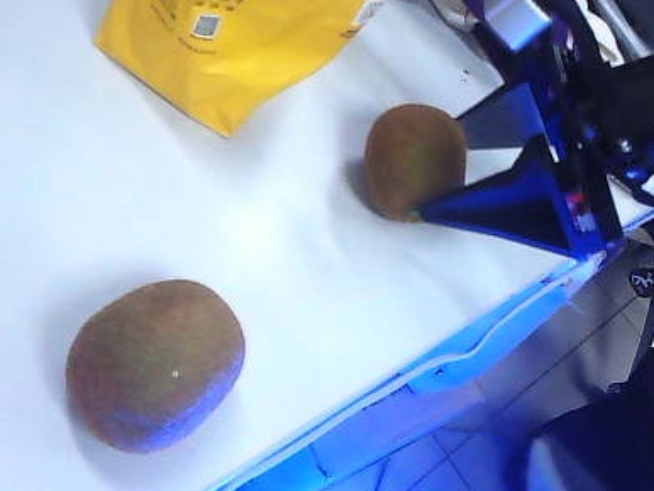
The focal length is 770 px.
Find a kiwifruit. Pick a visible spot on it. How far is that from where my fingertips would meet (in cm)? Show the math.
Where the fingertips would meet: at (234, 447), depth ~ 9.5 cm
Kiwifruit: at (153, 364), depth ~ 28.1 cm
Forward = object depth - fingertip depth = 28.1 - 9.5 = 18.6 cm
Right of the fingertips ~ -4.8 cm
Down from the fingertips ~ 4.4 cm
Total distance = sqrt(forward**2 + right**2 + down**2) = sqrt(18.6**2 + (-4.8)**2 + 4.4**2) = 19.7 cm
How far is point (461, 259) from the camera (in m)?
0.457
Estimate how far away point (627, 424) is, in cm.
109.0
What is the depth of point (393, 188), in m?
0.432
